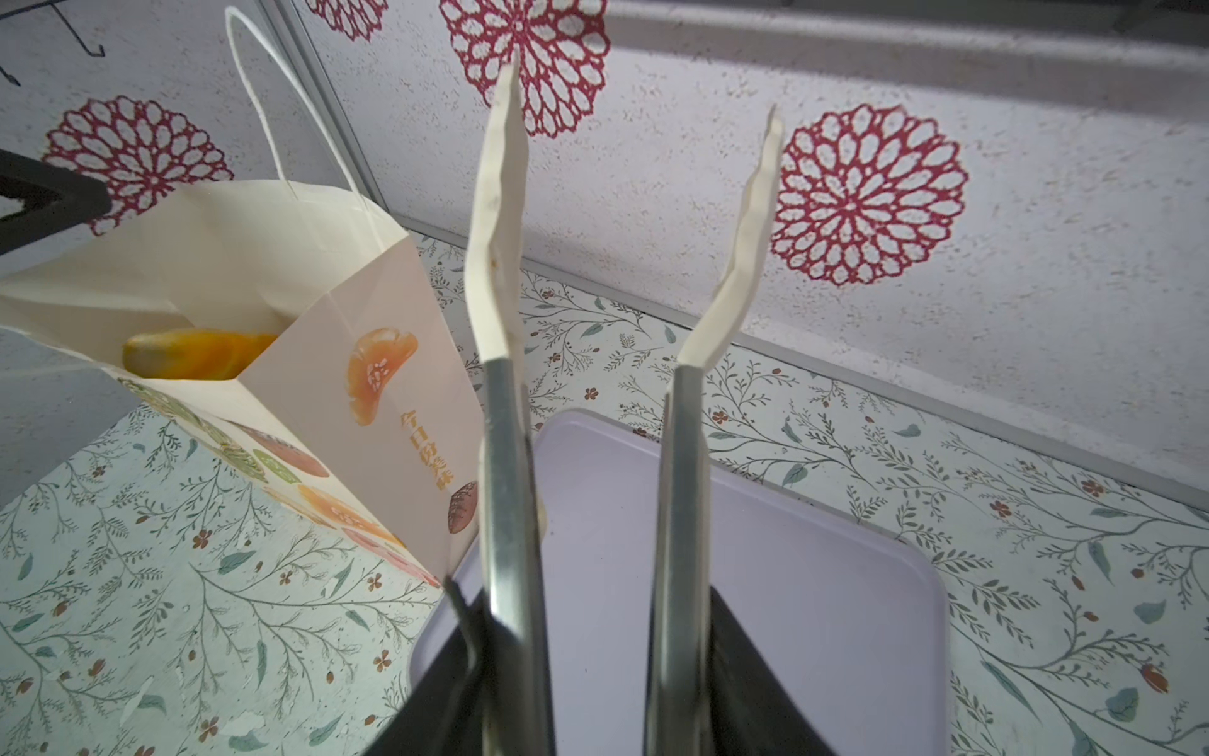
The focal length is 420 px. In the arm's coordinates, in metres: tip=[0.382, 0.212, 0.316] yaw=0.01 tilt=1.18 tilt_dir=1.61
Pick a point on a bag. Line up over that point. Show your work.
Bag: pixel (346, 421)
Where the gripper would land: (628, 715)
Error right in the picture ≈ -0.146 m
Error up in the picture ≈ 0.111 m
Picture right, in the arm's axes = (cos(yaw), sin(yaw)) = (cos(0.01), sin(0.01)) = (1.000, 0.010)
Picture up, in the arm's axes = (-sin(yaw), cos(yaw)) = (-0.010, 1.000)
Move = error right × picture right + error up × picture up = -0.146 × (1.000, 0.010) + 0.111 × (-0.010, 1.000) = (-0.147, 0.110) m
Target = tip + move = (0.382, 0.212) + (-0.147, 0.110) = (0.235, 0.322) m
Length of the move = √((-0.147)² + 0.110²) = 0.184 m
Lined up already (within 0.02 m)? 0.184 ≥ 0.02, so no
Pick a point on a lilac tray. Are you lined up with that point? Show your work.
Lilac tray: pixel (833, 596)
Where the gripper would land: (628, 715)
Error right in the picture ≈ 0.176 m
Error up in the picture ≈ 0.071 m
Picture right, in the arm's axes = (cos(yaw), sin(yaw)) = (cos(0.01), sin(0.01)) = (1.000, 0.010)
Picture up, in the arm's axes = (-sin(yaw), cos(yaw)) = (-0.010, 1.000)
Move = error right × picture right + error up × picture up = 0.176 × (1.000, 0.010) + 0.071 × (-0.010, 1.000) = (0.175, 0.073) m
Target = tip + move = (0.382, 0.212) + (0.175, 0.073) = (0.557, 0.285) m
Length of the move = √(0.175² + 0.073²) = 0.190 m
Lined up (within 0.02 m)? 0.190 ≥ 0.02, so no
